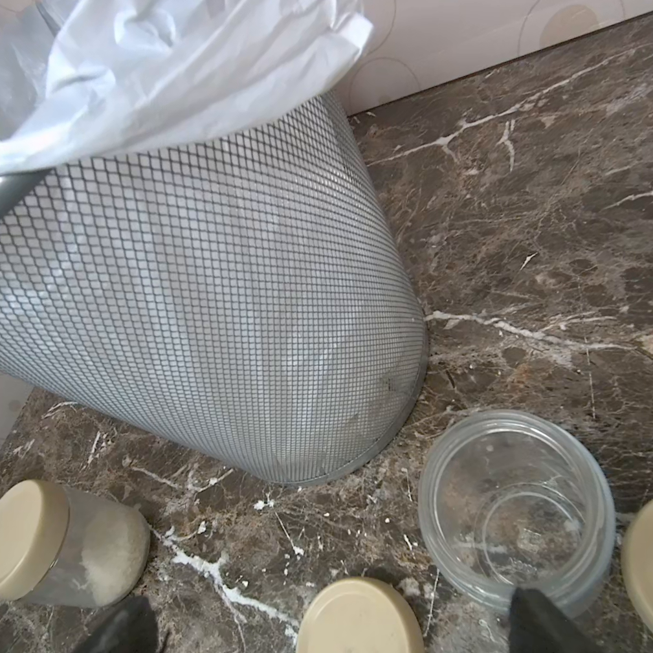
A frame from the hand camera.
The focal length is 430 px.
Would light from a torch held at the empty open jar at pixel (x=514, y=513) have to travel left or right across the picture to reach the lidded jar at pixel (x=57, y=553)?
Options: left | right
left
A mislabeled point sits on the lidded jar at pixel (x=57, y=553) although it was supposed to mark the empty open jar at pixel (x=514, y=513). Is the mistake an offset to the right or left?
Options: left | right
left
